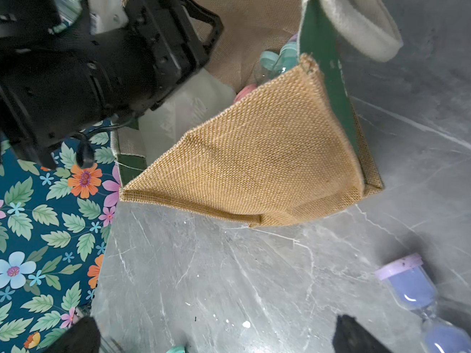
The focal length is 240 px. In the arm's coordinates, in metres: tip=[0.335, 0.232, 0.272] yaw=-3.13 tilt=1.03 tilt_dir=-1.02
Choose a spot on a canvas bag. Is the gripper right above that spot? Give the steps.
Canvas bag: pixel (273, 164)
Spot straight below the gripper: (356, 304)
Gap right in the image: about -0.011 m
Gap up in the image: about 0.109 m
Image right, in the arm's axes = (cos(yaw), sin(yaw)) = (cos(-3.13), sin(-3.13)) = (-1.000, -0.012)
Image up, in the arm's axes = (-sin(yaw), cos(yaw)) = (0.012, -1.000)
Move = gap right * image right + gap up * image up = -0.011 * (-1.000, -0.012) + 0.109 * (0.012, -1.000) = (0.012, -0.109) m
Goal = tip + move = (0.335, 0.232) + (0.012, -0.109) = (0.347, 0.123) m
Distance to move = sqrt(0.012^2 + (-0.109)^2) = 0.110 m
Lined up (within 0.02 m)? 0.110 >= 0.02, so no
